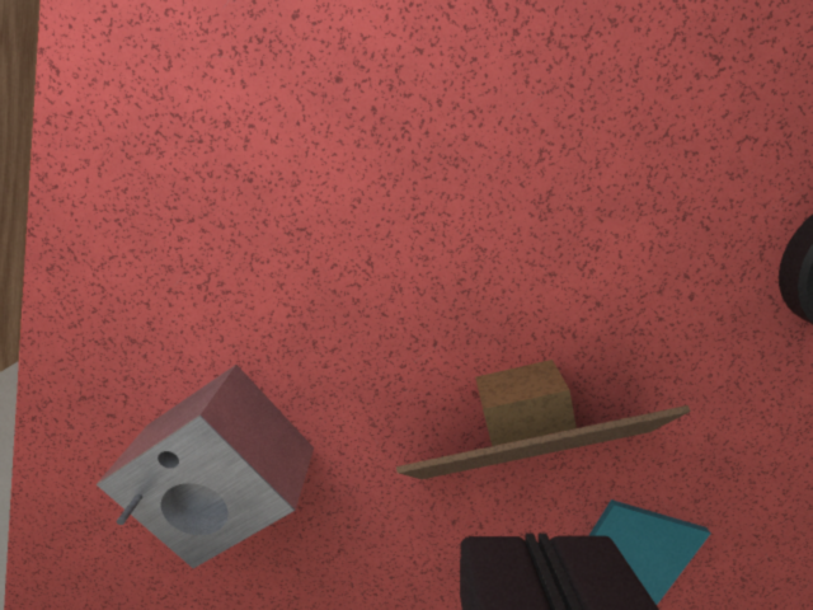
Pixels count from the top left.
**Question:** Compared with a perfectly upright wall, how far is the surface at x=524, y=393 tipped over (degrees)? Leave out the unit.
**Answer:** 1

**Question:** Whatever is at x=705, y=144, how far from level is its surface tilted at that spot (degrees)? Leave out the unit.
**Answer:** 0

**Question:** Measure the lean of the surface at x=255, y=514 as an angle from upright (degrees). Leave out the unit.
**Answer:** 90

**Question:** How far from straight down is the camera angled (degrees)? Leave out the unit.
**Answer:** 21

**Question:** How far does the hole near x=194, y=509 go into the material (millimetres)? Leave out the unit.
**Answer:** 17

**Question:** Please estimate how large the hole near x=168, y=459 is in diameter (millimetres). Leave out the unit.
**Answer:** 13

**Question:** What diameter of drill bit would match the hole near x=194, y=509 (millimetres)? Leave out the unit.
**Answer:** 42

